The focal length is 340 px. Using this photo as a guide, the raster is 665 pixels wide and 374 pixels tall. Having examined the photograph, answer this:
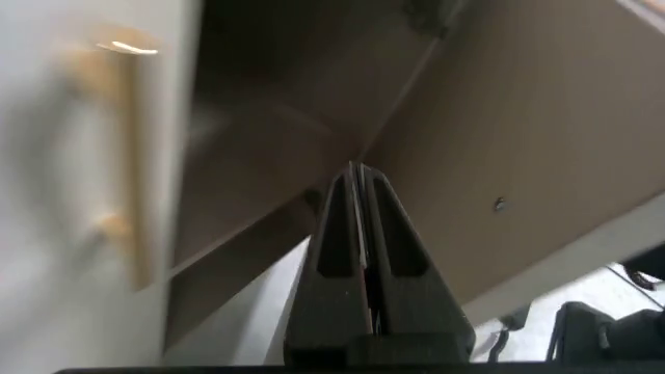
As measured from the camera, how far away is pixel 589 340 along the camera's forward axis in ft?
1.475

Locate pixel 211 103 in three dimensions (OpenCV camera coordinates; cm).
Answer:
(-17.2, -12.5, 48.0)

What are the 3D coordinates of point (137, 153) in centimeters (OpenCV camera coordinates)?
(-7.4, -1.4, 12.7)

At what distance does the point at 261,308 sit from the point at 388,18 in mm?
602

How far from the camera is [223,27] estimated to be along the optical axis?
56.6 centimetres

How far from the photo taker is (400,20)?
0.432 m

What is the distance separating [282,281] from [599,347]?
0.576 m

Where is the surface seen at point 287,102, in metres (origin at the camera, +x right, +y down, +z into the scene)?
(-0.073, -0.144, 0.546)

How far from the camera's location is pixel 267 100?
1.744 ft

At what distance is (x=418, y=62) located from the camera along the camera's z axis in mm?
447

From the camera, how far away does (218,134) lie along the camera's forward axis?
1.470 feet

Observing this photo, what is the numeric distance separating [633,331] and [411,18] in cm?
48.4

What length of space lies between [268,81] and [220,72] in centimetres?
7.5

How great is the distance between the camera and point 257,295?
736 millimetres

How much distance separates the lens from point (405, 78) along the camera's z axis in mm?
465

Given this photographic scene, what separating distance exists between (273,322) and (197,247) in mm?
441

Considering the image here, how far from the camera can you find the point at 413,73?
0.456m

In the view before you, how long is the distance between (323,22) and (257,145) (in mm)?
204
